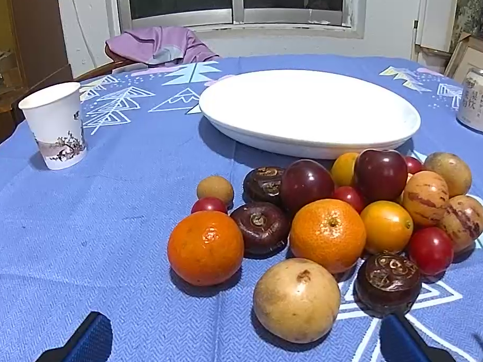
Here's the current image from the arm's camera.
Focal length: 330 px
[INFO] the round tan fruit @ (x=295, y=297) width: 1.7 in
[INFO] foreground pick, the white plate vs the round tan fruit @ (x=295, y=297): the round tan fruit
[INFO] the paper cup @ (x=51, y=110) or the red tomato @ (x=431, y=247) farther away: the paper cup
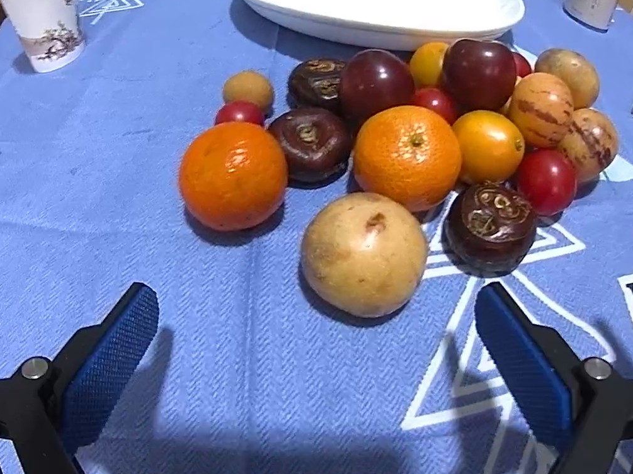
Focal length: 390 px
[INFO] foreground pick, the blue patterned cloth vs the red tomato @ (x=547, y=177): the blue patterned cloth
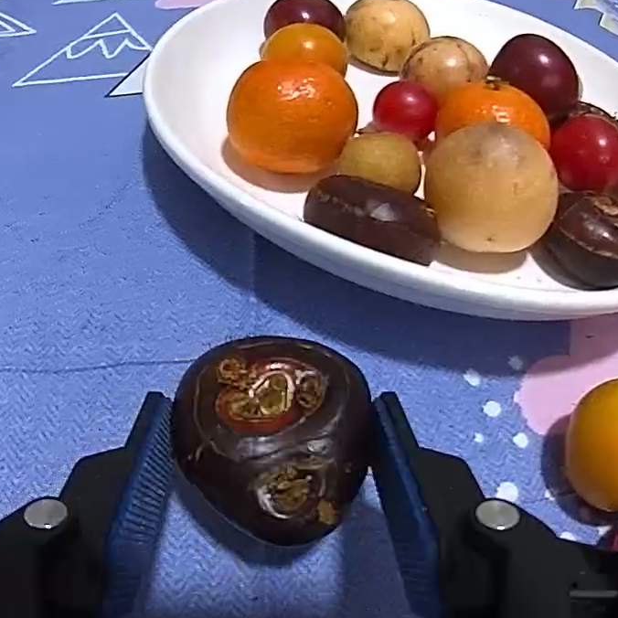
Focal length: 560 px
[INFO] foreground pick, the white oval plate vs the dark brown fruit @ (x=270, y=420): the dark brown fruit
